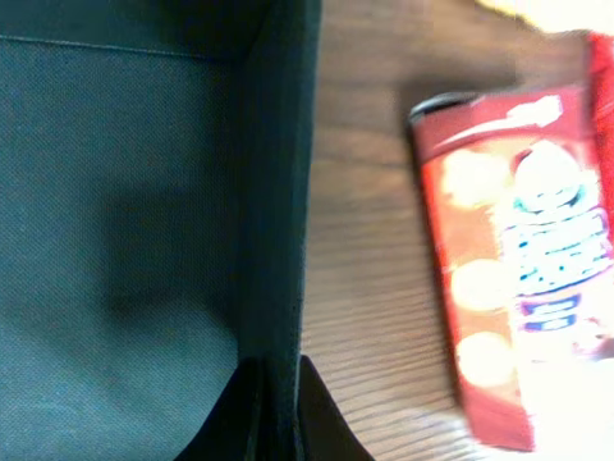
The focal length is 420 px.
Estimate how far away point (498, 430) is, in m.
0.169
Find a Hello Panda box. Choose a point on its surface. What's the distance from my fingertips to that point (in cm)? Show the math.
Where the fingertips would meet: at (268, 377), depth: about 9.5 cm
Hello Panda box: at (504, 142), depth: about 15.8 cm
Forward = object depth - fingertip depth = 15.8 - 9.5 = 6.3 cm
Right of the fingertips: about 9.0 cm
Down from the fingertips: about -6.7 cm
Straight-line distance = sqrt(forward^2 + right^2 + down^2) = sqrt(6.3^2 + 9.0^2 + (-6.7)^2) = 12.9 cm
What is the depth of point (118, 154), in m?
0.133
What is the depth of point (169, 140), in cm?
13.8
